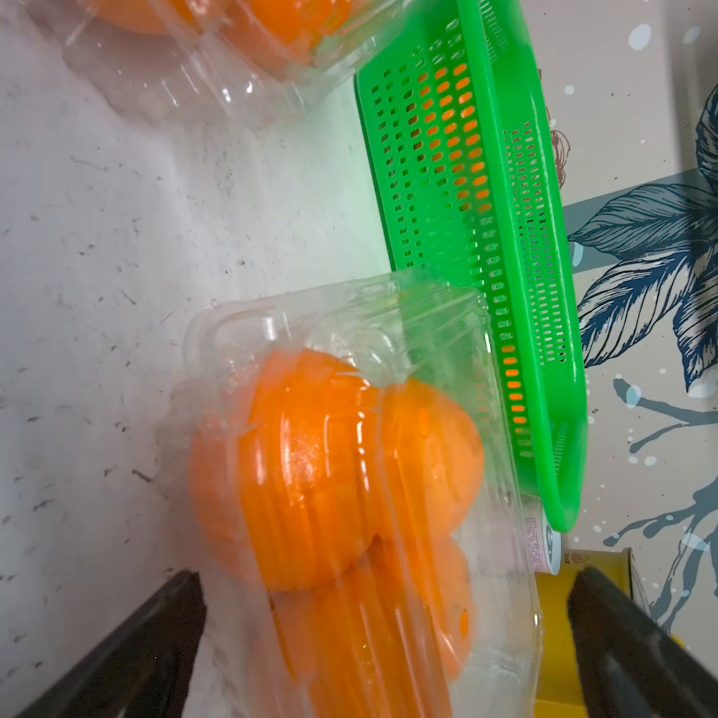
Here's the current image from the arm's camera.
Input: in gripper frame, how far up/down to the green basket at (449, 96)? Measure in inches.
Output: up 4.3
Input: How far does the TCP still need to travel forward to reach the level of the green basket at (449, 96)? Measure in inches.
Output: 8.6
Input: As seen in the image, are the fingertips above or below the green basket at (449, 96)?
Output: Below
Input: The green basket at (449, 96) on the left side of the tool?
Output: No
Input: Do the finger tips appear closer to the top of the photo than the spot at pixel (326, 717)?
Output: Yes
